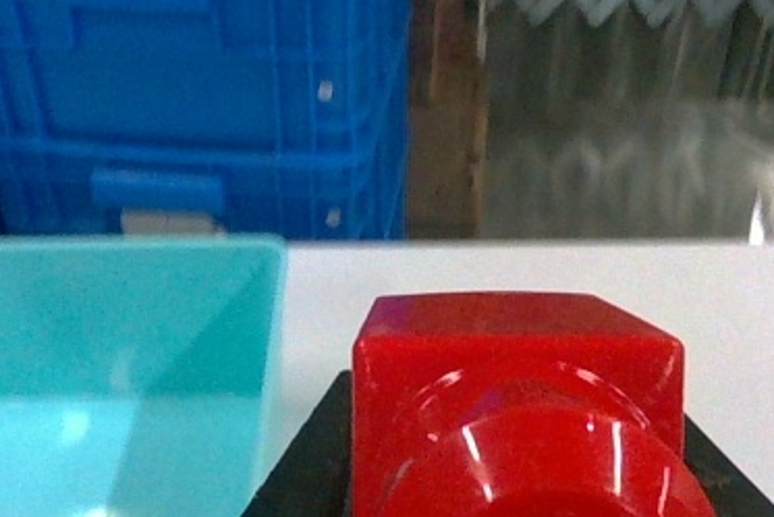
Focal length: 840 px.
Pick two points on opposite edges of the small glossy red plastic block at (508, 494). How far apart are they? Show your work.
Physical size ≈ 3.1 cm
Endpoints: (353, 494), (702, 494)
Size in the image = 702 - 353 = 349 px
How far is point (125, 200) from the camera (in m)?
0.65
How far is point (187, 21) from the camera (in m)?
0.59
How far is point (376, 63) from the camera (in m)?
0.68
